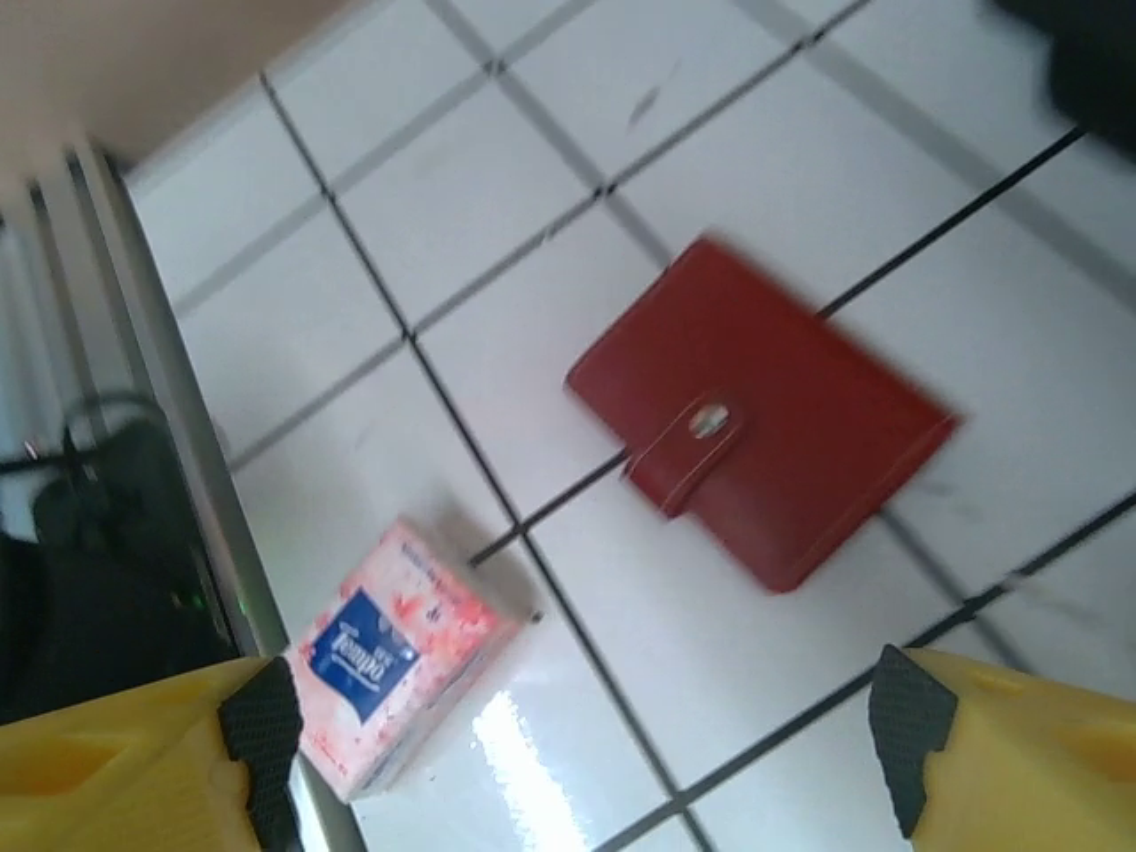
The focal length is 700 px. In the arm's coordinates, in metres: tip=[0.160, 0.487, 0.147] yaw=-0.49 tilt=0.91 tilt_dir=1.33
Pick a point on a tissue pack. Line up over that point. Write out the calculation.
Tissue pack: at (400, 659)
Spot straight below the gripper: (715, 714)
Error right in the picture ≈ -0.090 m
Error up in the picture ≈ 0.016 m
Picture right, in the arm's axes = (cos(yaw), sin(yaw)) = (cos(-0.49), sin(-0.49)) = (0.882, -0.471)
Picture up, in the arm's axes = (-sin(yaw), cos(yaw)) = (0.471, 0.882)
Move = error right * picture right + error up * picture up = -0.090 * (0.882, -0.471) + 0.016 * (0.471, 0.882) = (-0.072, 0.057) m
Goal = tip + move = (0.160, 0.487) + (-0.072, 0.057) = (0.088, 0.544) m
Length of the move = sqrt((-0.072)^2 + 0.057^2) = 0.092 m
Already lined up (within 0.02 m)? 0.092 >= 0.02, so no
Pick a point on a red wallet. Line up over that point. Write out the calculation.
Red wallet: at (764, 435)
Spot straight below the gripper: (715, 714)
Error right in the picture ≈ 0.025 m
Error up in the picture ≈ 0.081 m
Picture right, in the arm's axes = (cos(yaw), sin(yaw)) = (cos(-0.49), sin(-0.49)) = (0.882, -0.471)
Picture up, in the arm's axes = (-sin(yaw), cos(yaw)) = (0.471, 0.882)
Move = error right * picture right + error up * picture up = 0.025 * (0.882, -0.471) + 0.081 * (0.471, 0.882) = (0.060, 0.060) m
Goal = tip + move = (0.160, 0.487) + (0.060, 0.060) = (0.220, 0.547) m
Length of the move = sqrt(0.060^2 + 0.060^2) = 0.085 m
Already lined up (within 0.02 m)? 0.085 >= 0.02, so no
